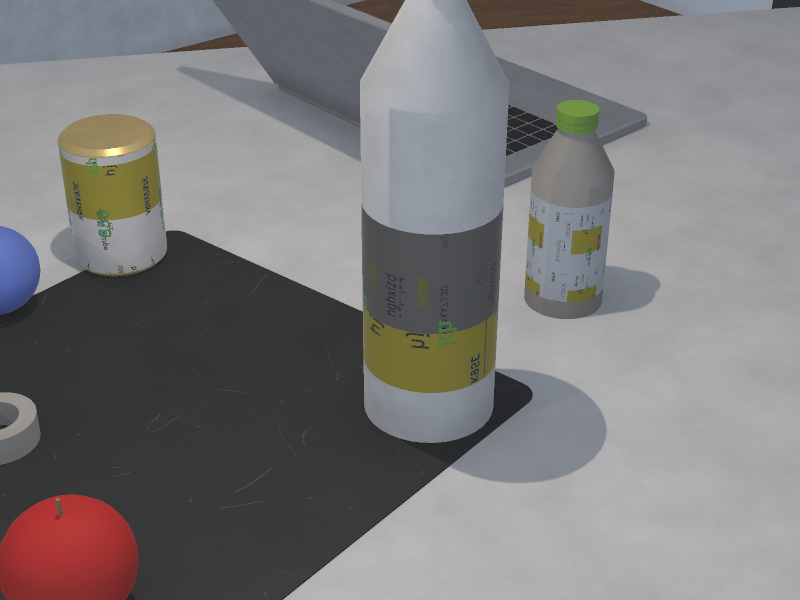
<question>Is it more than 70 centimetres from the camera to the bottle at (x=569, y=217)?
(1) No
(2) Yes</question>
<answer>2</answer>
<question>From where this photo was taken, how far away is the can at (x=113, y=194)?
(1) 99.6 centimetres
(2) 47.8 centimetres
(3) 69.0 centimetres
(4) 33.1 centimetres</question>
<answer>1</answer>
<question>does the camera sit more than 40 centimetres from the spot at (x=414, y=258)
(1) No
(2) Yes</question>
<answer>2</answer>
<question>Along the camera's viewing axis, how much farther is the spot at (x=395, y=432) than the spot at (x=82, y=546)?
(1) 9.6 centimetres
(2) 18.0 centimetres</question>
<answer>2</answer>
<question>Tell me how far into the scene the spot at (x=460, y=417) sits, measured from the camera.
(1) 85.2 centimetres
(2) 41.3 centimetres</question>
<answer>1</answer>
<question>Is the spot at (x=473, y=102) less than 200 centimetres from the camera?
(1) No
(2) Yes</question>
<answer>2</answer>
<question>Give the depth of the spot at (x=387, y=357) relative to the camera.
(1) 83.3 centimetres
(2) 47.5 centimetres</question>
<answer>1</answer>
